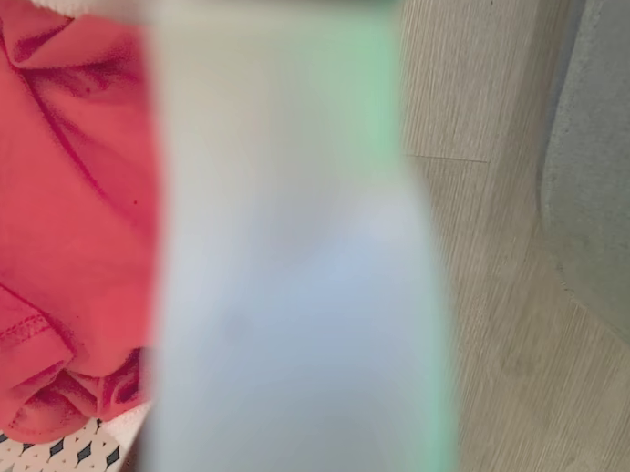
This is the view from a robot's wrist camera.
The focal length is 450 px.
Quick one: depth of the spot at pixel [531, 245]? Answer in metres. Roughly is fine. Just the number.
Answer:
0.42
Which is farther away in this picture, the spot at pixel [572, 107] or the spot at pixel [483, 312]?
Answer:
spot at pixel [483, 312]
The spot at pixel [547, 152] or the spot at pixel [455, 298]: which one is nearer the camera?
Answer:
spot at pixel [547, 152]
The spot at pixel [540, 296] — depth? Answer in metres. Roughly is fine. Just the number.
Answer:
0.43
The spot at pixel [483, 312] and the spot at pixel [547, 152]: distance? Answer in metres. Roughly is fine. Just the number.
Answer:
0.20
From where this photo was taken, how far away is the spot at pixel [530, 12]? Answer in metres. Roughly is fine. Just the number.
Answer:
0.36
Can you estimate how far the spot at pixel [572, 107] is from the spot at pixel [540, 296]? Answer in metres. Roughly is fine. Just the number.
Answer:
0.22
